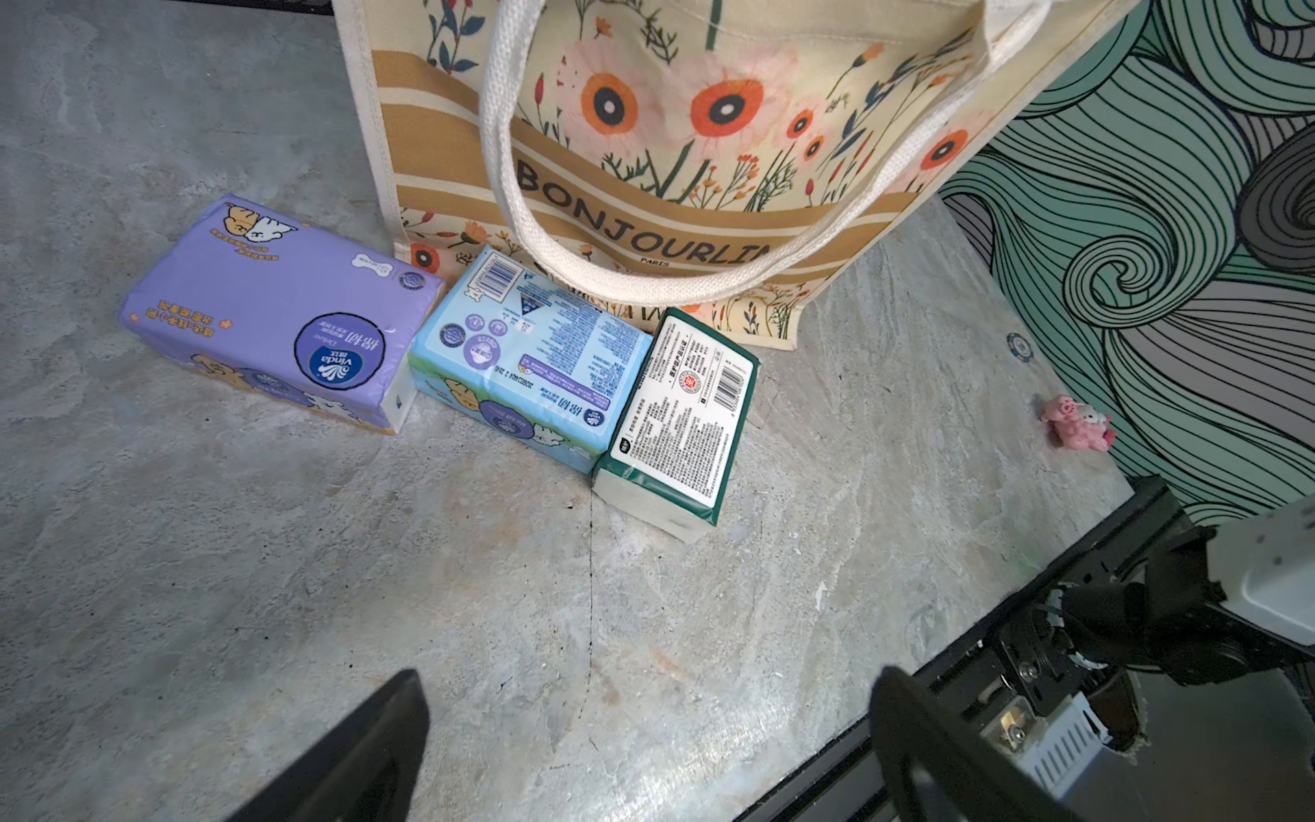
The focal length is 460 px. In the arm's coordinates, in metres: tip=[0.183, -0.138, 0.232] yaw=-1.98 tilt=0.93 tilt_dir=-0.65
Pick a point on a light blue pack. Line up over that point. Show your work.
Light blue pack: pixel (526, 364)
Going straight down, the gripper lands at: (539, 654)
Gap right in the picture ≈ -0.031 m
Gap up in the picture ≈ 0.163 m
Picture right, in the arm's axes = (cos(yaw), sin(yaw)) = (cos(-1.98), sin(-1.98)) = (-0.398, -0.917)
Picture up, in the arm's axes = (-sin(yaw), cos(yaw)) = (0.917, -0.398)
Move = gap right * picture right + gap up * picture up = -0.031 * (-0.398, -0.917) + 0.163 * (0.917, -0.398) = (0.162, -0.036) m
Target = tip + move = (0.183, -0.138) + (0.162, -0.036) = (0.345, -0.174) m
Distance to move = sqrt(0.162^2 + (-0.036)^2) = 0.166 m
Lined up to begin with (within 0.02 m)? 0.166 >= 0.02, so no
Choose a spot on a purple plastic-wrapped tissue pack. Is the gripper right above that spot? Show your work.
Purple plastic-wrapped tissue pack: pixel (278, 320)
Going straight down, the gripper lands at: (539, 654)
Gap right in the picture ≈ -0.171 m
Gap up in the picture ≈ 0.167 m
Picture right, in the arm's axes = (cos(yaw), sin(yaw)) = (cos(-1.98), sin(-1.98)) = (-0.398, -0.917)
Picture up, in the arm's axes = (-sin(yaw), cos(yaw)) = (0.917, -0.398)
Move = gap right * picture right + gap up * picture up = -0.171 * (-0.398, -0.917) + 0.167 * (0.917, -0.398) = (0.221, 0.090) m
Target = tip + move = (0.183, -0.138) + (0.221, 0.090) = (0.404, -0.048) m
Distance to move = sqrt(0.221^2 + 0.090^2) = 0.239 m
Lined up (within 0.02 m)? 0.239 >= 0.02, so no
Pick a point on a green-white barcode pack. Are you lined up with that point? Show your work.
Green-white barcode pack: pixel (683, 420)
Going straight down, the gripper lands at: (539, 654)
Gap right in the picture ≈ 0.080 m
Gap up in the picture ≈ 0.139 m
Picture right, in the arm's axes = (cos(yaw), sin(yaw)) = (cos(-1.98), sin(-1.98)) = (-0.398, -0.917)
Picture up, in the arm's axes = (-sin(yaw), cos(yaw)) = (0.917, -0.398)
Move = gap right * picture right + gap up * picture up = 0.080 * (-0.398, -0.917) + 0.139 * (0.917, -0.398) = (0.096, -0.129) m
Target = tip + move = (0.183, -0.138) + (0.096, -0.129) = (0.279, -0.267) m
Distance to move = sqrt(0.096^2 + (-0.129)^2) = 0.161 m
Lined up (within 0.02 m)? 0.161 >= 0.02, so no
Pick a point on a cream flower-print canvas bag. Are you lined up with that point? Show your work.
Cream flower-print canvas bag: pixel (711, 142)
Going straight down, the gripper lands at: (539, 654)
Gap right in the picture ≈ 0.045 m
Gap up in the picture ≈ 0.219 m
Picture right, in the arm's axes = (cos(yaw), sin(yaw)) = (cos(-1.98), sin(-1.98)) = (-0.398, -0.917)
Picture up, in the arm's axes = (-sin(yaw), cos(yaw)) = (0.917, -0.398)
Move = gap right * picture right + gap up * picture up = 0.045 * (-0.398, -0.917) + 0.219 * (0.917, -0.398) = (0.183, -0.128) m
Target = tip + move = (0.183, -0.138) + (0.183, -0.128) = (0.366, -0.266) m
Distance to move = sqrt(0.183^2 + (-0.128)^2) = 0.223 m
Lined up (within 0.02 m)? 0.223 >= 0.02, so no
